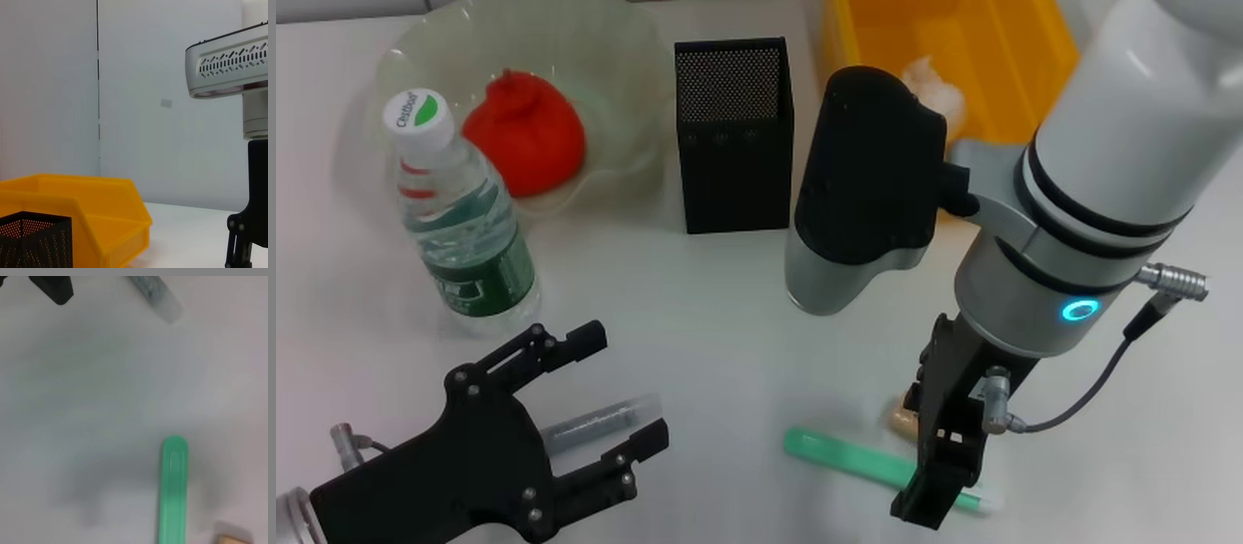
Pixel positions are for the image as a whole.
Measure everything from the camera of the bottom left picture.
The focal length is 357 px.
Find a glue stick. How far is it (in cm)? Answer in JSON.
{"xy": [148, 287], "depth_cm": 23.9}
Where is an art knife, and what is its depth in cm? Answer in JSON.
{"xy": [173, 491], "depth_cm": 22.2}
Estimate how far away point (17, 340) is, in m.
0.249
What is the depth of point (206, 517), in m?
0.221
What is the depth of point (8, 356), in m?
0.248
